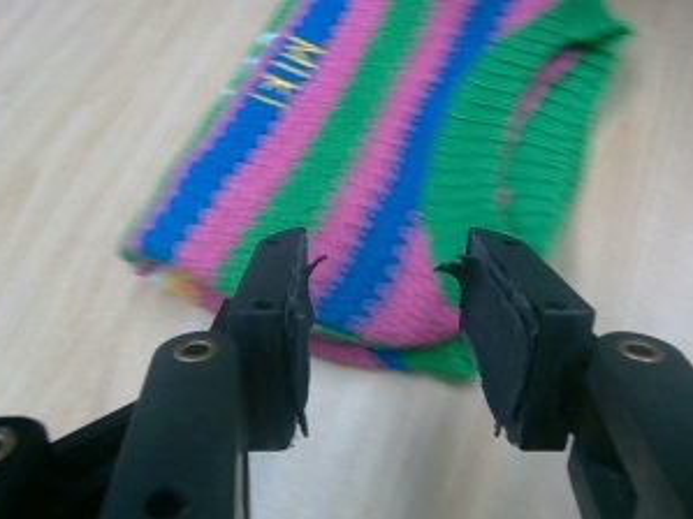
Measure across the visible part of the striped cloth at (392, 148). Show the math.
Physical size ≈ 12.1 cm
Edge pixels: (248, 62), (550, 244)
Size in pixels = √((550 − 248)² + (244 − 62)²) = 353 px
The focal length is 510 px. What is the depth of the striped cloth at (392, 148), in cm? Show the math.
Distance = focal length × physical size ÷ size in pixels = 510 × 12.1 ÷ 353 = 17.5 cm
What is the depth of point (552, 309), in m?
0.077
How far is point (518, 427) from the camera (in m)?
0.085
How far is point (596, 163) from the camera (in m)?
0.164
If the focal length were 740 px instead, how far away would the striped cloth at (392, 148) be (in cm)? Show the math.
Distance = focal length × physical size ÷ size in pixels = 740 × 12.1 ÷ 353 = 25.4 cm
